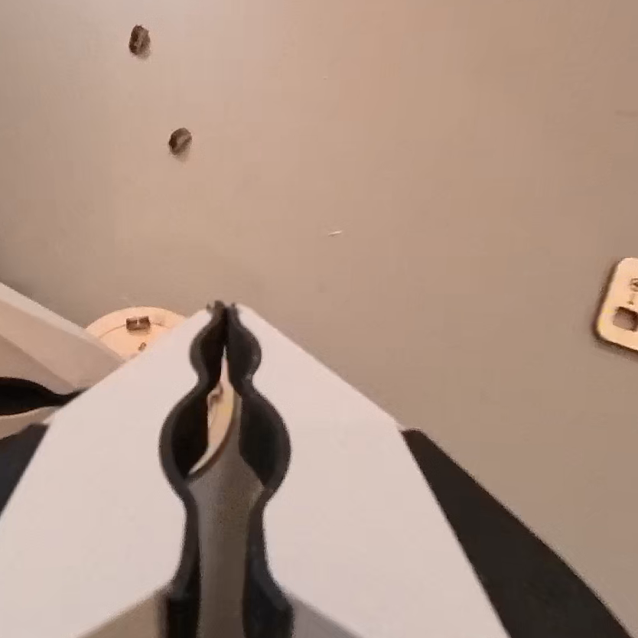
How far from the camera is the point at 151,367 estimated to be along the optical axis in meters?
0.104

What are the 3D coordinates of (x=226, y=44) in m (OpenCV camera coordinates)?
(-0.030, -0.082, 0.191)

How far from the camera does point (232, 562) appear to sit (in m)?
0.176

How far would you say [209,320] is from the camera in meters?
0.122

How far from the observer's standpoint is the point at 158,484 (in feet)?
0.263

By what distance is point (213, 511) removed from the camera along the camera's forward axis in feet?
0.580

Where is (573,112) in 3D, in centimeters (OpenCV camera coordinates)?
(7.2, -5.9, 20.1)

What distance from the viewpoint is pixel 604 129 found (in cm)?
20.1

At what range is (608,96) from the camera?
0.202 meters

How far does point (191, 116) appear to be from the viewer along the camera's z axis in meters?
0.187

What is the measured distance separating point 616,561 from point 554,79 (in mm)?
143

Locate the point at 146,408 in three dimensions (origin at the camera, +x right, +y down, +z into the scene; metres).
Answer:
(-0.028, 0.015, 0.095)

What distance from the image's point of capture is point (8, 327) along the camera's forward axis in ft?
0.432
